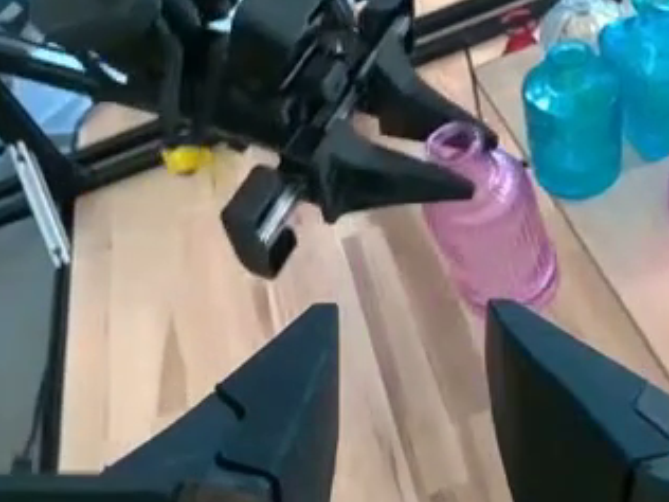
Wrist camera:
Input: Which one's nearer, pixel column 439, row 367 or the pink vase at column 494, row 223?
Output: The pink vase at column 494, row 223, it seems.
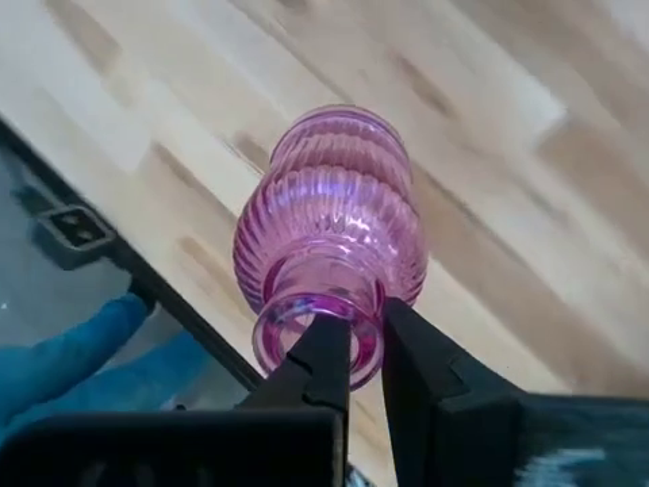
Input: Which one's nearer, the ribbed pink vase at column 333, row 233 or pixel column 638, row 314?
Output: The ribbed pink vase at column 333, row 233, it seems.
